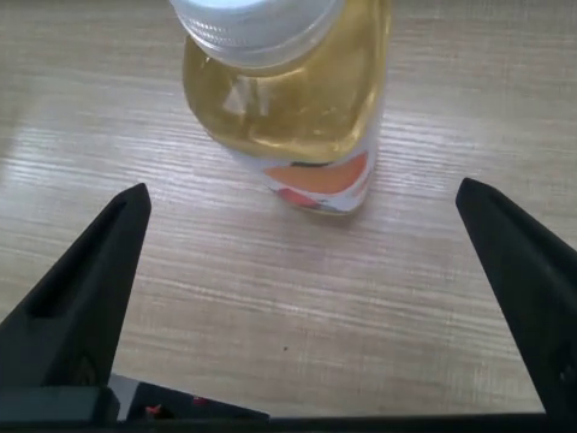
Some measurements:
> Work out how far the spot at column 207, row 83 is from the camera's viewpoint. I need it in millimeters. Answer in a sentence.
The spot at column 207, row 83 is at a depth of 131 mm.
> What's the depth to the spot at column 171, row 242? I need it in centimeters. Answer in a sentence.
In camera coordinates, the spot at column 171, row 242 has a depth of 26.7 cm.
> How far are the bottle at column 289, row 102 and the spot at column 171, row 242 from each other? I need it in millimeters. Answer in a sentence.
A string stretched from the bottle at column 289, row 102 to the spot at column 171, row 242 would measure 173 mm.
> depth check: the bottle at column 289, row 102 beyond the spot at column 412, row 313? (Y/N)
N
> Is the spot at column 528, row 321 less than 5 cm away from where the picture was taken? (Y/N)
N
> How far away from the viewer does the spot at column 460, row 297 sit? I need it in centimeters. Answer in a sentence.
Looking through the camera, the spot at column 460, row 297 is about 23.5 cm away.
